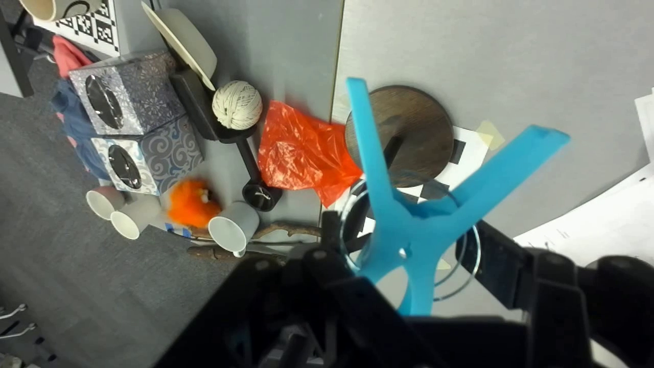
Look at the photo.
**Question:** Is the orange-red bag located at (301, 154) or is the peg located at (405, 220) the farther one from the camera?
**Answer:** orange-red bag

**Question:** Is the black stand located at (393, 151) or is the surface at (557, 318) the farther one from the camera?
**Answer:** black stand located at (393, 151)

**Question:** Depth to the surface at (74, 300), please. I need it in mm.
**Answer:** 3659

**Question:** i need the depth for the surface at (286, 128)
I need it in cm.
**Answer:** 63.6

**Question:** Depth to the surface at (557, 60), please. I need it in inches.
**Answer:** 18.5

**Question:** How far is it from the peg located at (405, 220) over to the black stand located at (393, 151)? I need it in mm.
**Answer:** 418

